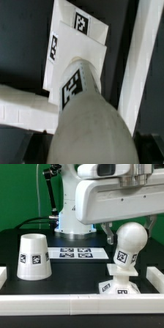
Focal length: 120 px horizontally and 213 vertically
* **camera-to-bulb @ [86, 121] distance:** 7 cm
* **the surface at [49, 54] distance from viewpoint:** 16 cm
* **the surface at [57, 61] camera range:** 14 cm
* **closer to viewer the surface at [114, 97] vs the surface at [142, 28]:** The surface at [142, 28]
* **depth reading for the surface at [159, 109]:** 24 cm
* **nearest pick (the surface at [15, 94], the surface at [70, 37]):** The surface at [70, 37]
